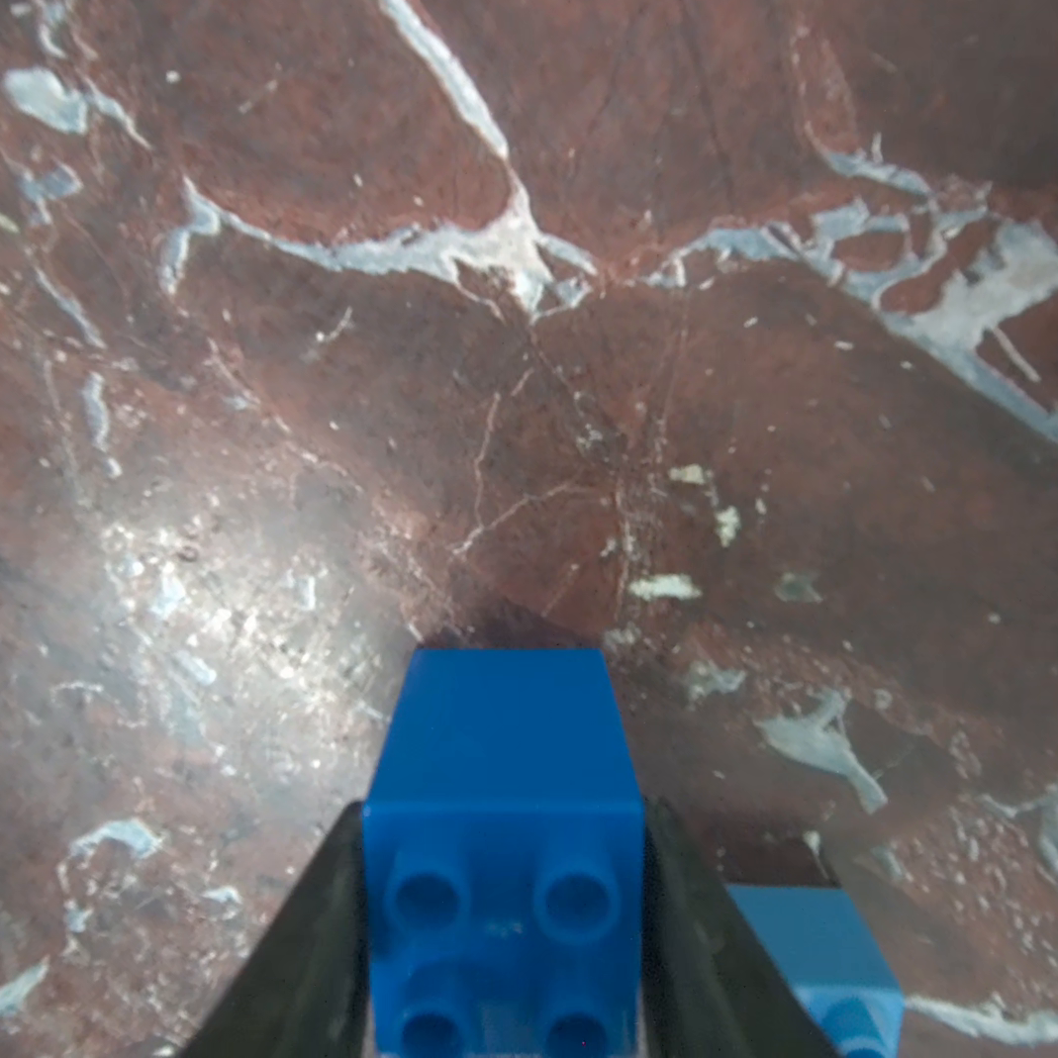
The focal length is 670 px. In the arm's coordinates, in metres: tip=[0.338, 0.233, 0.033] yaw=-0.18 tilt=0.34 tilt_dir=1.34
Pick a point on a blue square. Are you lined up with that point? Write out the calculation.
Blue square: pixel (499, 744)
Where the gripper would land: (507, 834)
Error right in the image ≈ -0.002 m
Error up in the image ≈ 0.016 m
Image right, in the arm's axes = (cos(yaw), sin(yaw)) = (cos(-0.18), sin(-0.18)) = (0.984, -0.179)
Image up, in the arm's axes = (-sin(yaw), cos(yaw)) = (0.179, 0.984)
Move = error right × image right + error up × image up = -0.002 × (0.984, -0.179) + 0.016 × (0.179, 0.984) = (0.001, 0.016) m
Goal = tip + move = (0.338, 0.233) + (0.001, 0.016) = (0.339, 0.249) m
Distance to move = √(0.001² + 0.016²) = 0.016 m
Lined up (within 0.02 m)? 0.016 < 0.02, so yes
